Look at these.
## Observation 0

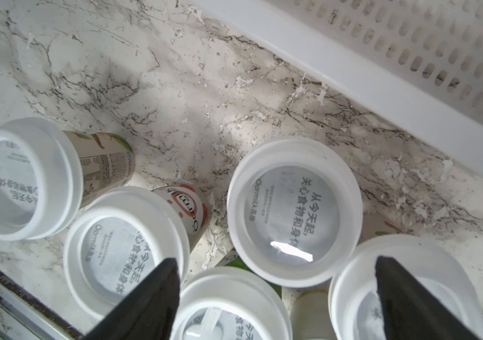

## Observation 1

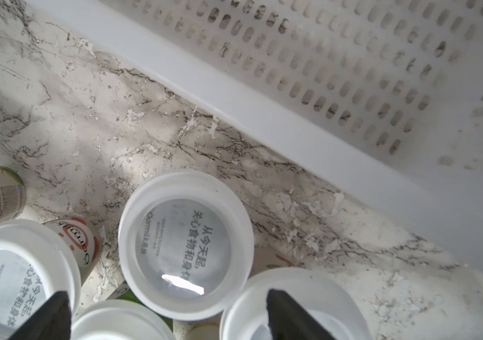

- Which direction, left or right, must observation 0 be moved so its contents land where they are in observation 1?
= left
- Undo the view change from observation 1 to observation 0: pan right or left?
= right
